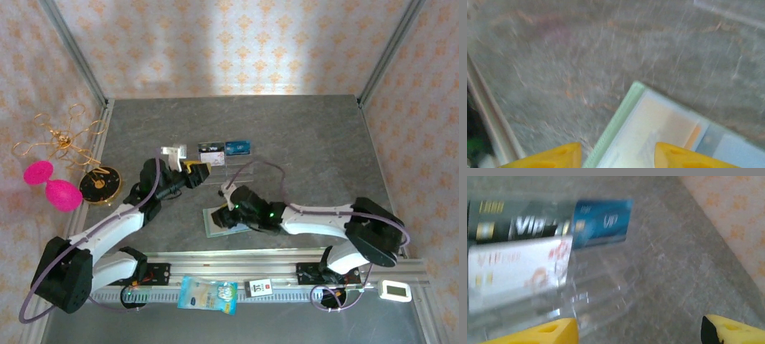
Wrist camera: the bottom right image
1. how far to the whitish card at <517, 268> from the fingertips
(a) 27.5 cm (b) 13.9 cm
(b) 13.9 cm
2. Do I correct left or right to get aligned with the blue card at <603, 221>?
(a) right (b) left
(b) left
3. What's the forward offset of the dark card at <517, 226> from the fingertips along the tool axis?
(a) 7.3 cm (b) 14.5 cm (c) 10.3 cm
(c) 10.3 cm
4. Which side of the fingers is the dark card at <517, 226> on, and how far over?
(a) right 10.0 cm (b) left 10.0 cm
(b) left 10.0 cm
